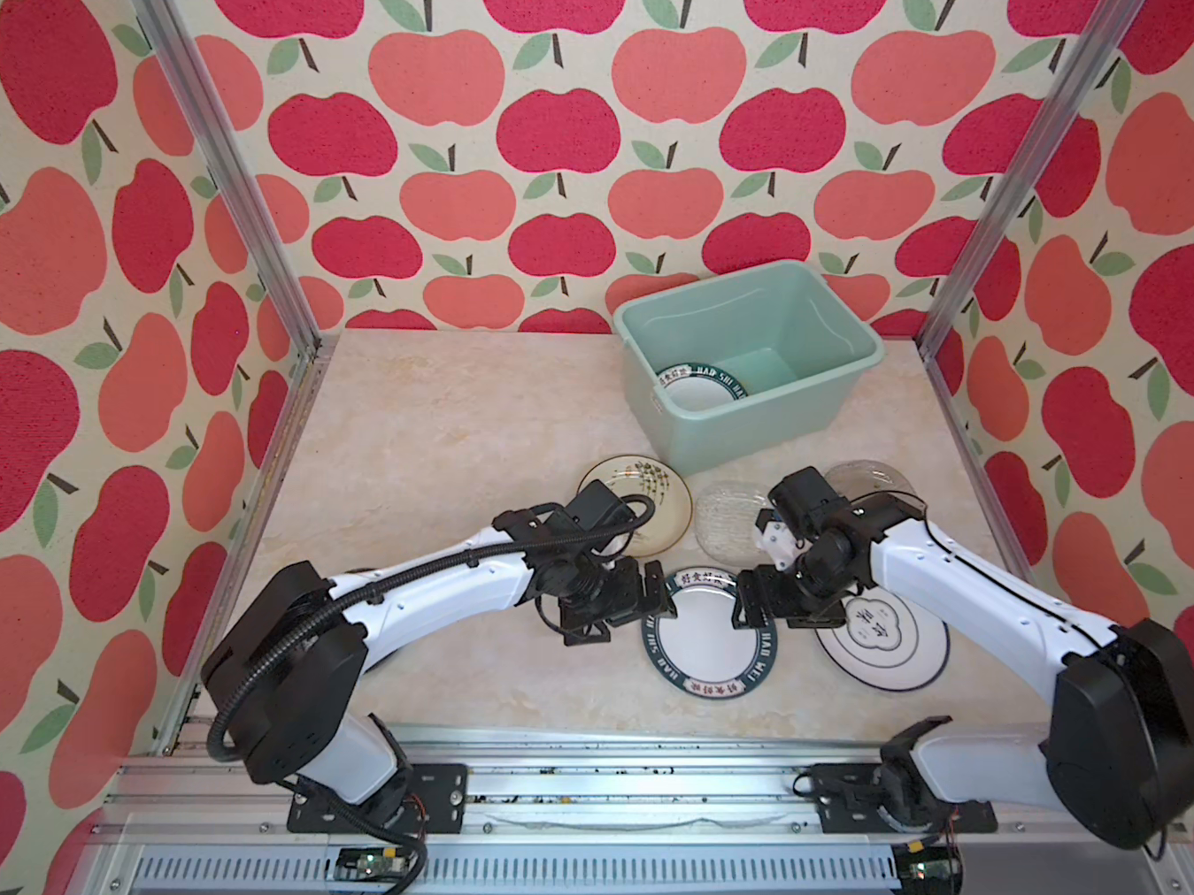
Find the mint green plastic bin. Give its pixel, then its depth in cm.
(746, 365), 115.4 cm
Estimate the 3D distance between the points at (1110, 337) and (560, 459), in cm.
77.6
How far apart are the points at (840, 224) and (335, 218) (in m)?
0.842
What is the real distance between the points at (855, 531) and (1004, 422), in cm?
57.9
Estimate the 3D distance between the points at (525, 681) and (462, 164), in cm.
76.1
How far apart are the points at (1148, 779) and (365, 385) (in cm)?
110.2
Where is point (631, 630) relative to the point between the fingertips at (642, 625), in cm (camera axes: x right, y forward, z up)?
-0.8, 7.7, -3.3
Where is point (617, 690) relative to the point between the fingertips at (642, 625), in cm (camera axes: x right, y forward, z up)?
-3.0, 2.4, -9.2
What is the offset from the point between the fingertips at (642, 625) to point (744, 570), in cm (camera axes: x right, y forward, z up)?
12.1, -2.9, 7.6
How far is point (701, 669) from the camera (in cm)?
84.5
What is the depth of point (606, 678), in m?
0.847
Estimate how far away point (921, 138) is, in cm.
97.6
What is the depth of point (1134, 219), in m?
0.812
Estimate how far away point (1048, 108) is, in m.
0.910
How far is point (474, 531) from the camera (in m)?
0.982
